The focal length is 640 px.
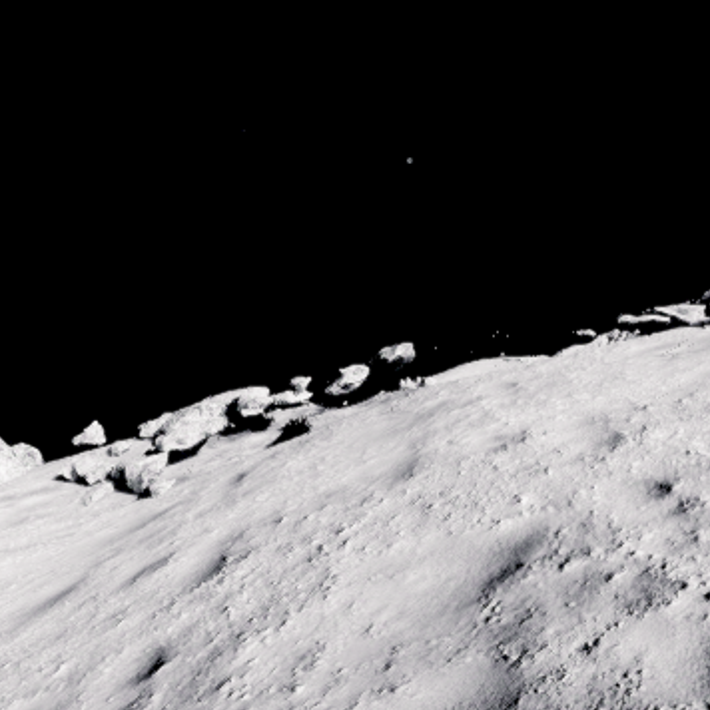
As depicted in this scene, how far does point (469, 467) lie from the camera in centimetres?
648

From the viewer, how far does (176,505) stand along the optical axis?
921cm

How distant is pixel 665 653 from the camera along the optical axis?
2.93 meters

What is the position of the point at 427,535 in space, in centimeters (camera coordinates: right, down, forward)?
(63, 153, 542)

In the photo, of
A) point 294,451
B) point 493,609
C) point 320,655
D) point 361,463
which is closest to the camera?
point 493,609

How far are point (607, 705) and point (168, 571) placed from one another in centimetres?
507

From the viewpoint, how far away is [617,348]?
975 centimetres

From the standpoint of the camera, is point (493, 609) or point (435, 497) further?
point (435, 497)

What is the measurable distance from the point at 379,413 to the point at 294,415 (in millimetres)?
4550

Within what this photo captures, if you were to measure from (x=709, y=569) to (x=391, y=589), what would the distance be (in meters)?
2.20

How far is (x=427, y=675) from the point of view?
141 inches

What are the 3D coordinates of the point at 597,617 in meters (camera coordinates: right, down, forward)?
(1.33, 1.44, 3.48)

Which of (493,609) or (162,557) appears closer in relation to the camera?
(493,609)

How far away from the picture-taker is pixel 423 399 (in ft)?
31.5

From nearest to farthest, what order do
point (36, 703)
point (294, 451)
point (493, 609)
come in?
point (493, 609)
point (36, 703)
point (294, 451)

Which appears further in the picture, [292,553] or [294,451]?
[294,451]

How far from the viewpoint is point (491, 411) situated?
26.5 feet

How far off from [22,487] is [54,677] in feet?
25.5

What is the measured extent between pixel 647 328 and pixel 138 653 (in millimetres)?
10925

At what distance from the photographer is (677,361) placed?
26.8ft

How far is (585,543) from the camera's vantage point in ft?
14.7

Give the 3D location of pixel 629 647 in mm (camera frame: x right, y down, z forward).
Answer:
(1340, 1423, 3083)

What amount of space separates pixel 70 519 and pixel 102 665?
19.1 ft
